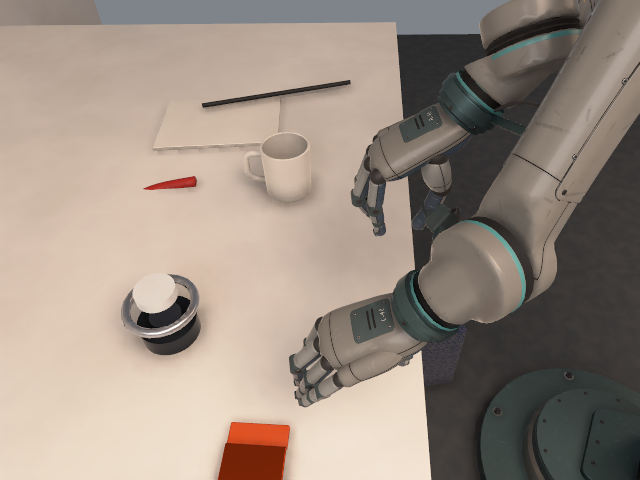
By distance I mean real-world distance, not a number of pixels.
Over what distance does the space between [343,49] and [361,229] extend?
27.38 inches

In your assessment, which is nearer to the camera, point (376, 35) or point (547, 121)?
point (547, 121)

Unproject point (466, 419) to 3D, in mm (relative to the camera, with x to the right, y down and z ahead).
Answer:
(402, 492, 1351)

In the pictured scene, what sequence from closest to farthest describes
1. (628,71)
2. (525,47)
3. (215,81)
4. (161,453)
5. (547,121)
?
(628,71), (547,121), (525,47), (161,453), (215,81)

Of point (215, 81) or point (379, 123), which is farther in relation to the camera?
point (215, 81)

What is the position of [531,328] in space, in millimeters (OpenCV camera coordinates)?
(665, 278, 1549)

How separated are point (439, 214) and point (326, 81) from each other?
821 millimetres

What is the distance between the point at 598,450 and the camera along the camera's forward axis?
1.128 m

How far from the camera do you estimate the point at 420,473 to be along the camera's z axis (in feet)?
1.812

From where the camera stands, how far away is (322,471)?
1.831ft

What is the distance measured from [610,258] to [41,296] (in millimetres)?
1756

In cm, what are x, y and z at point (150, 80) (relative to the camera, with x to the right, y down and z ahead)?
(-42.7, -40.1, 124.0)

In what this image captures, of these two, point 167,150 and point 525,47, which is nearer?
point 525,47

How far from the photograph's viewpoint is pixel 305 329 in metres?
0.694

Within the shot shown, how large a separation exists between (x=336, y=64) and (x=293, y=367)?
37.82 inches

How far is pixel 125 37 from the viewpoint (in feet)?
4.705

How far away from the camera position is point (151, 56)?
133.8 cm

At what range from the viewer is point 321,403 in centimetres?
61.5

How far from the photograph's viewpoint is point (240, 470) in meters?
0.548

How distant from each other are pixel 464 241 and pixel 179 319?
0.409 m

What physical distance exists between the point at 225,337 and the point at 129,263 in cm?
22.8

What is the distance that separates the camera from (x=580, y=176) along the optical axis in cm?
33.0

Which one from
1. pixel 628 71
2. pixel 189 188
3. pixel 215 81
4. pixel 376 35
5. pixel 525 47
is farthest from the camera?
pixel 376 35
